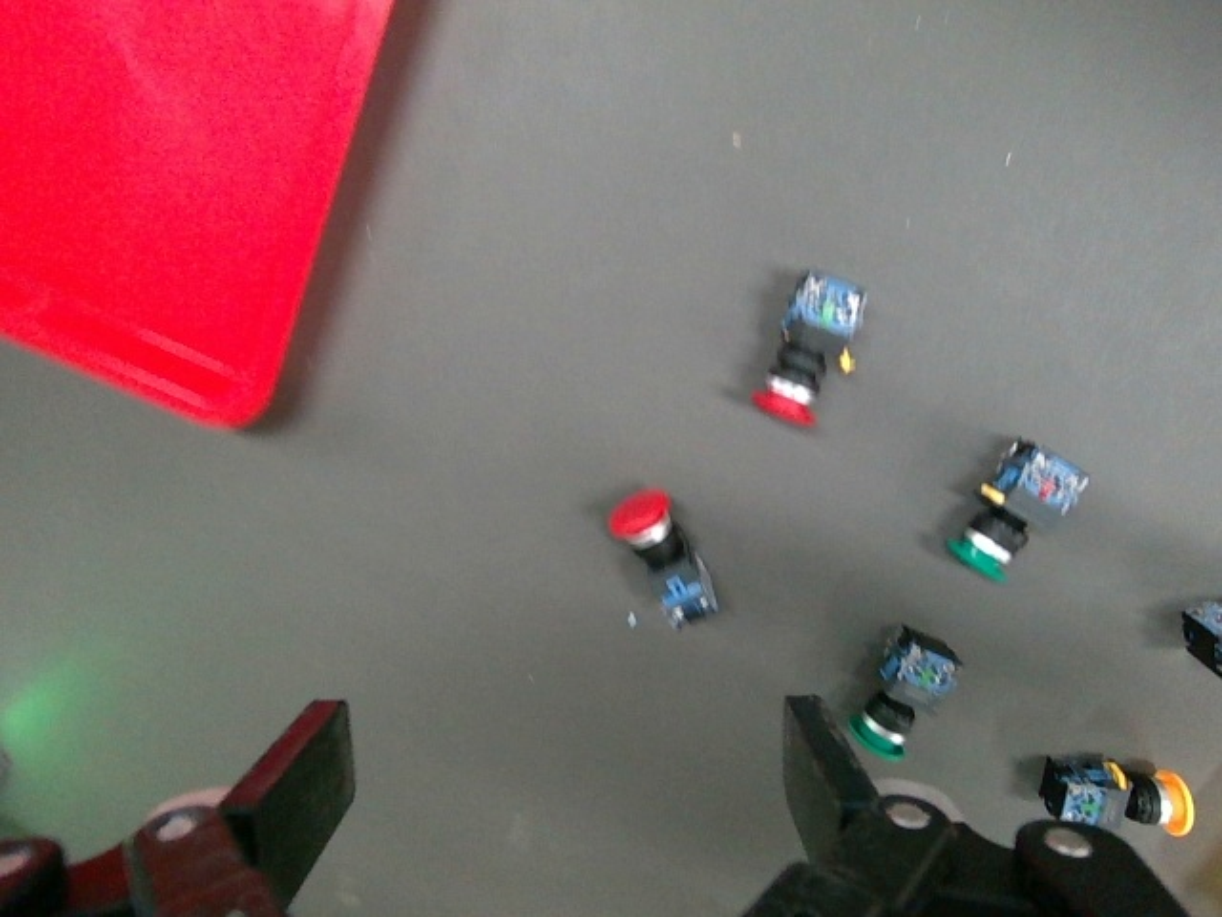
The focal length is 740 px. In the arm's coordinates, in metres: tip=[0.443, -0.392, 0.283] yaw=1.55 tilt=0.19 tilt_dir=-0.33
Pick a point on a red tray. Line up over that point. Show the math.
Red tray: pixel (176, 134)
Spot straight below the gripper: (627, 439)
Gap right in the image ≈ -0.246 m
Gap up in the image ≈ 0.177 m
Image right, in the arm's axes = (cos(yaw), sin(yaw)) = (cos(1.55), sin(1.55)) = (0.021, 1.000)
Image up, in the arm's axes = (-sin(yaw), cos(yaw)) = (-1.000, 0.021)
Move = gap right × image right + gap up × image up = -0.246 × (0.021, 1.000) + 0.177 × (-1.000, 0.021) = (-0.182, -0.242) m
New position = tip + move = (0.443, -0.392) + (-0.182, -0.242) = (0.261, -0.634) m
Length of the move = √((-0.182)² + (-0.242)²) = 0.303 m
Already lined up (within 0.02 m)? 0.303 ≥ 0.02, so no
